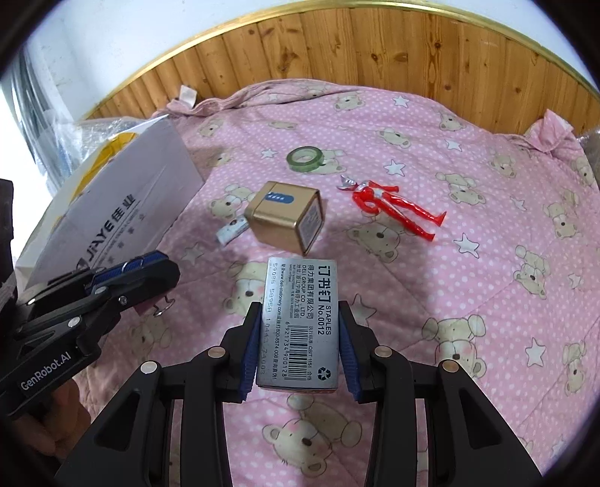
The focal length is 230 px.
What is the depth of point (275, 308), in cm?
10.9
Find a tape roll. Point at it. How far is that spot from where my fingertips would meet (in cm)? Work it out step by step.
Where the fingertips would meet: pixel (298, 311), depth ≈ 12.9 cm
Tape roll: pixel (303, 159), depth ≈ 28.7 cm
Ahead = object depth - fingertip depth = 28.7 - 12.9 = 15.8 cm
Right of the fingertips ≈ 0.7 cm
Down from the fingertips ≈ -15.2 cm
Distance = √(ahead² + right² + down²) = √(15.8² + 0.7² + (-15.2)²) = 21.9 cm
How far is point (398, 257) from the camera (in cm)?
18.9
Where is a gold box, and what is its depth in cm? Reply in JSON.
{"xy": [284, 215], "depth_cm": 18.0}
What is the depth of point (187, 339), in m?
0.18
